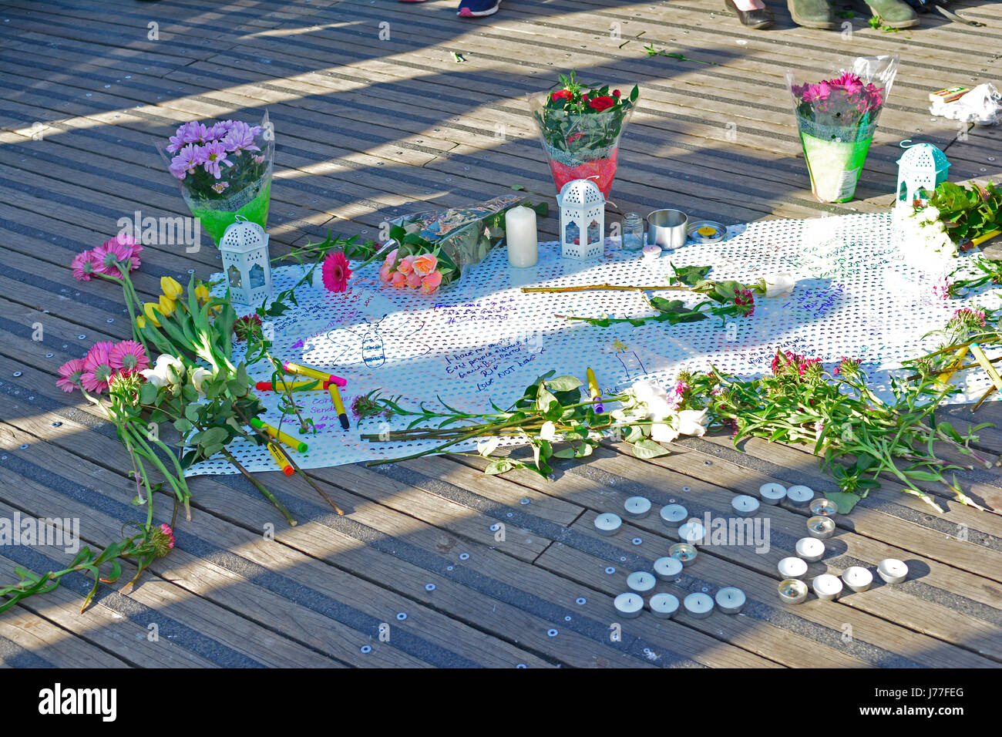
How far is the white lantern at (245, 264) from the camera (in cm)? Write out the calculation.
Edges: (246, 220), (251, 310)
Real span ~ 29.6 cm
Apparent span = sqrt((251 - 246)**2 + (310 - 220)**2) = 90 px
Focal length ~ 990 px
Depth = focal length * real span / apparent span = 990 * 29.6 / 90 = 325.6 cm
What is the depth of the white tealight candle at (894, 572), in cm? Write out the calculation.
Edges: (877, 571), (908, 571)
Real span ~ 7.0 cm
Apparent span = 908 - 877 = 31 px
Depth = focal length * real span / apparent span = 990 * 7.0 / 31 = 223.5 cm
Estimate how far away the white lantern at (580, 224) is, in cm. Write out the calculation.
Edges: (578, 179), (584, 260)
Real span ~ 27.3 cm
Apparent span = sqrt((584 - 578)**2 + (260 - 179)**2) = 81 px
Depth = focal length * real span / apparent span = 990 * 27.3 / 81 = 333.7 cm
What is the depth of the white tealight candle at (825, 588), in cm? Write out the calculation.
Edges: (811, 586), (843, 586)
Real span ~ 6.9 cm
Apparent span = 843 - 811 = 32 px
Depth = focal length * real span / apparent span = 990 * 6.9 / 32 = 213.5 cm
